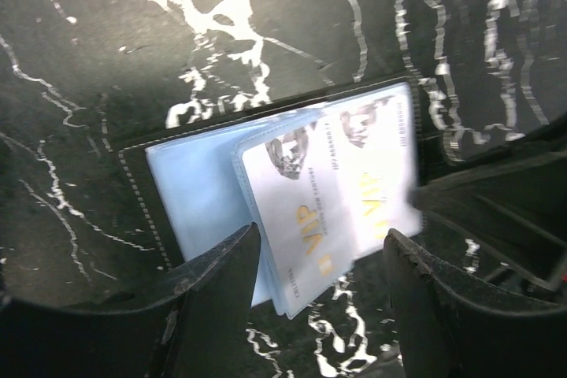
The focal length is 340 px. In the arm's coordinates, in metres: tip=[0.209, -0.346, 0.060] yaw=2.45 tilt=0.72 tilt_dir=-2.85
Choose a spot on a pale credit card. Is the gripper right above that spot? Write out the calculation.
Pale credit card: at (290, 164)
Spot straight below the gripper: (299, 215)
Error right in the picture ~ -0.004 m
Error up in the picture ~ 0.027 m
Picture right, in the arm's axes = (cos(yaw), sin(yaw)) = (cos(2.45), sin(2.45)) = (-0.770, 0.638)
Picture up, in the arm's axes = (-sin(yaw), cos(yaw)) = (-0.638, -0.770)
Move = error right * picture right + error up * picture up = -0.004 * (-0.770, 0.638) + 0.027 * (-0.638, -0.770) = (-0.014, -0.023) m
New position = tip + move = (0.209, -0.346) + (-0.014, -0.023) = (0.195, -0.369) m
Length of the move = sqrt((-0.014)**2 + (-0.023)**2) = 0.027 m
Lined up (within 0.02 m)? 0.027 >= 0.02, so no
